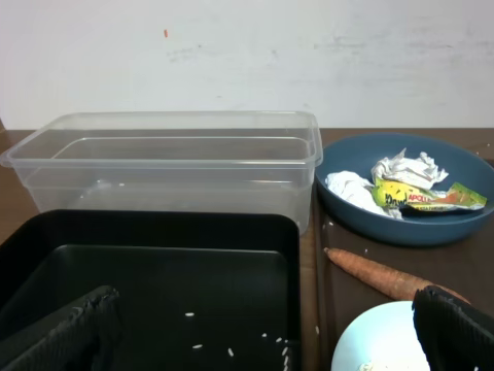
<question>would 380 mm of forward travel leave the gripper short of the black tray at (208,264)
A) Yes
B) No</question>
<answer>B</answer>
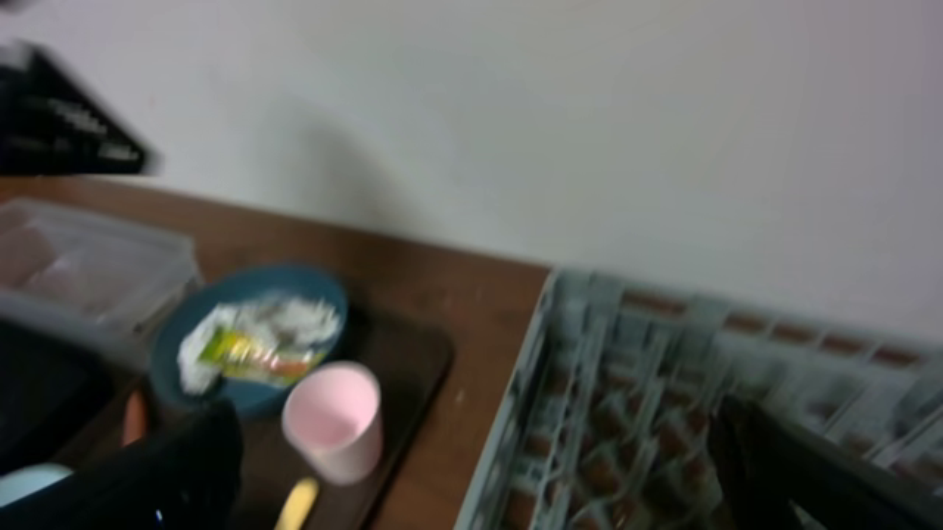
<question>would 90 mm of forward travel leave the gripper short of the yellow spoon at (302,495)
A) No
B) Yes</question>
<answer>B</answer>
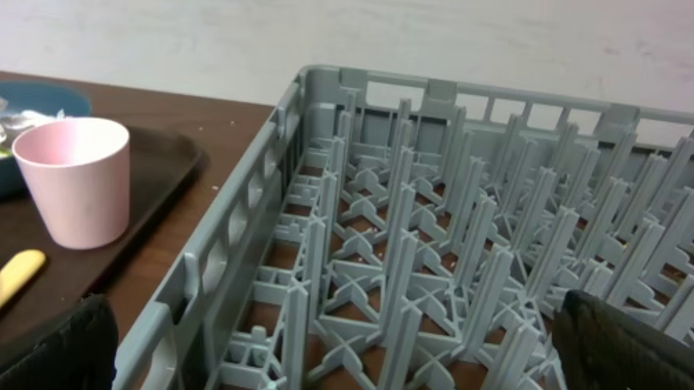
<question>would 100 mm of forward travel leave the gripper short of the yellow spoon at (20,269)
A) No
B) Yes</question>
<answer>B</answer>
